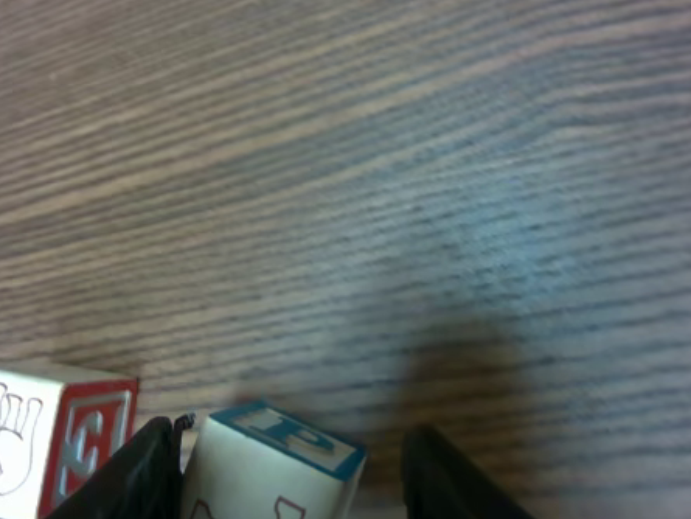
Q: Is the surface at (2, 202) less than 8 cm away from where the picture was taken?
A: No
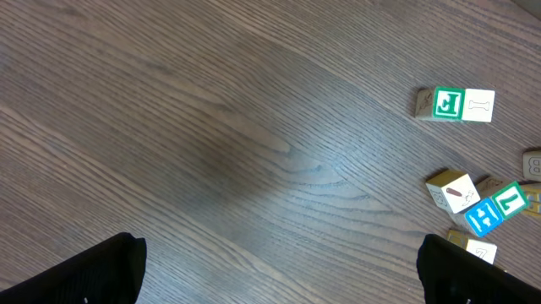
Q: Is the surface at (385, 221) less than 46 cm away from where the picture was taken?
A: Yes
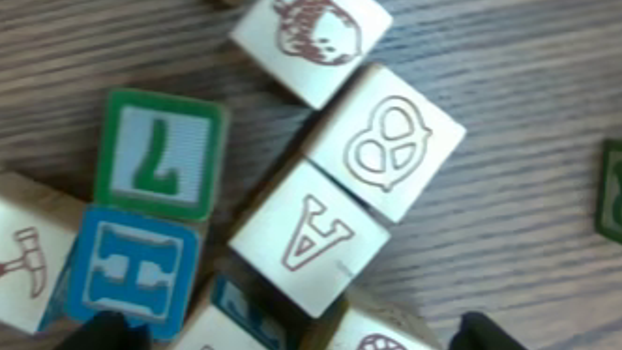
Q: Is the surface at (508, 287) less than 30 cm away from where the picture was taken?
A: Yes
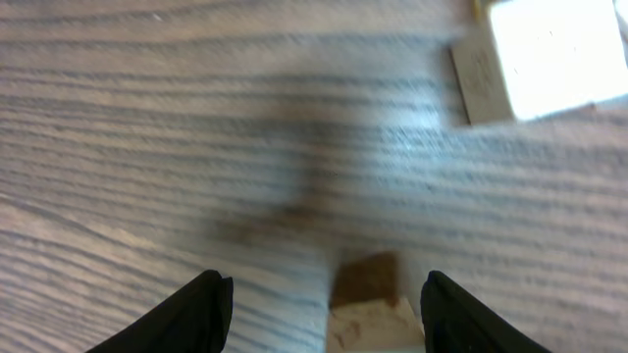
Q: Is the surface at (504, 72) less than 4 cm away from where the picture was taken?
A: No
